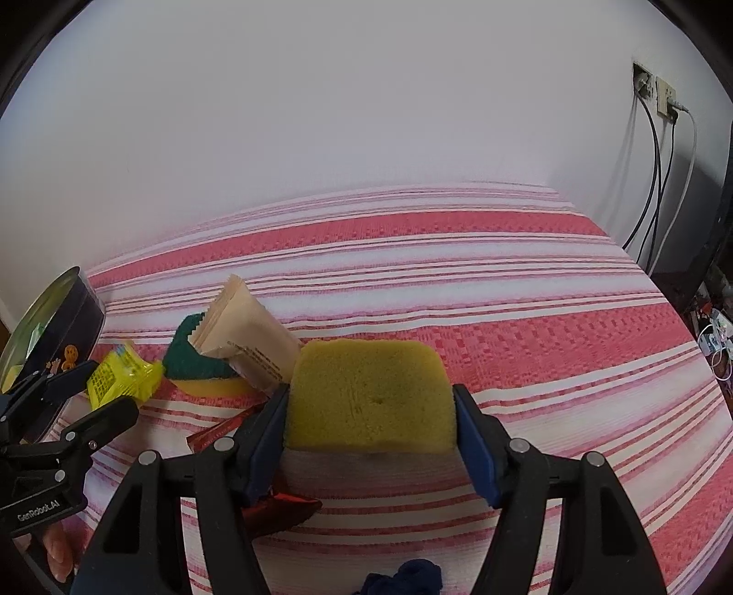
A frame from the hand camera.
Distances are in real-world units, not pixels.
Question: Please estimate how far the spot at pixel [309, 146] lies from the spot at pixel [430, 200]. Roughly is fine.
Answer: 182 mm

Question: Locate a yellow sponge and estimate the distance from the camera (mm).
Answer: [371, 396], 108 mm

